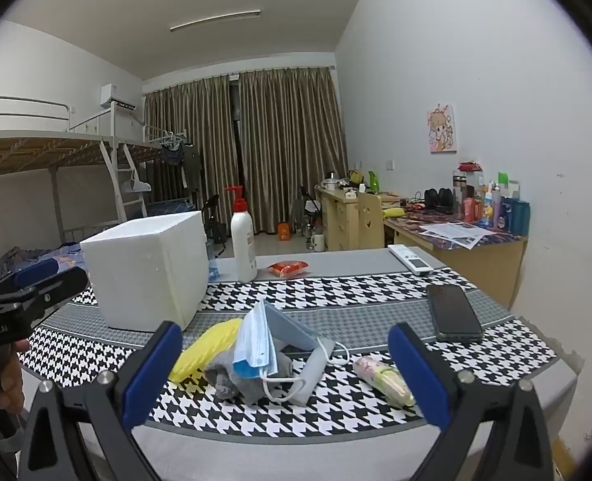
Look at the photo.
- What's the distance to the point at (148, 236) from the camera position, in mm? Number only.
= 302
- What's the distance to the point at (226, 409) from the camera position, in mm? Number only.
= 212
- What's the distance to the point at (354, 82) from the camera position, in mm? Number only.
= 2797
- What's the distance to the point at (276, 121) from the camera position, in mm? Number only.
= 3676
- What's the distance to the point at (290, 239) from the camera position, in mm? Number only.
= 3636
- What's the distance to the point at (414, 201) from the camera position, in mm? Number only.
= 1512
